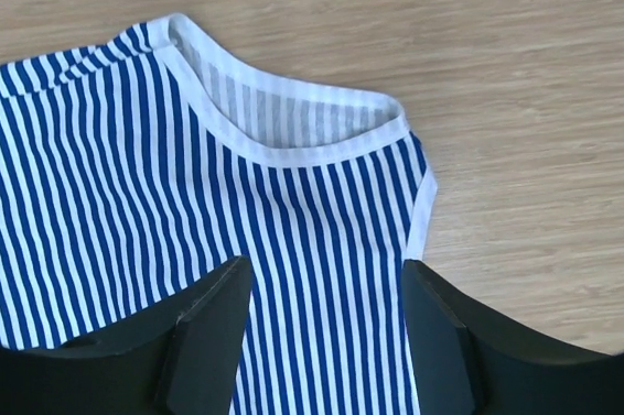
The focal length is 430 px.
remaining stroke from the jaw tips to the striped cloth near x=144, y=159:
12.0 cm
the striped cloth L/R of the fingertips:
left
